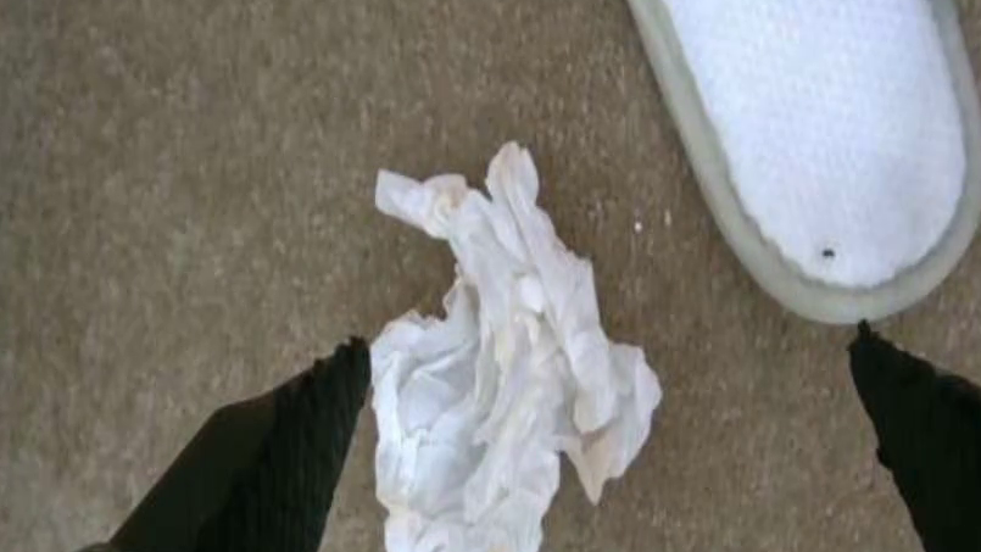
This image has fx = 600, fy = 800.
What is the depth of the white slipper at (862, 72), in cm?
18.4
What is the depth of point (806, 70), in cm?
17.5
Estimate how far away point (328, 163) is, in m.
0.192
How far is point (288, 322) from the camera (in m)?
0.194
